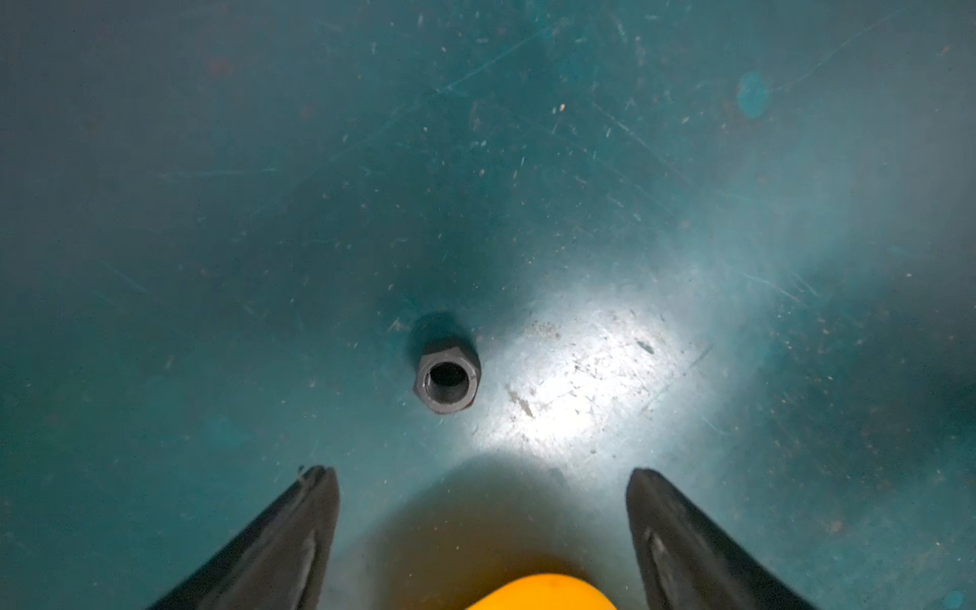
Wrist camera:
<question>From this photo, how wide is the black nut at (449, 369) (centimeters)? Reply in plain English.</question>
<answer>The black nut at (449, 369): about 2.3 cm.</answer>
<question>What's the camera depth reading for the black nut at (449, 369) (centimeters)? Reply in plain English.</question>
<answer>Approximately 13.5 cm.</answer>
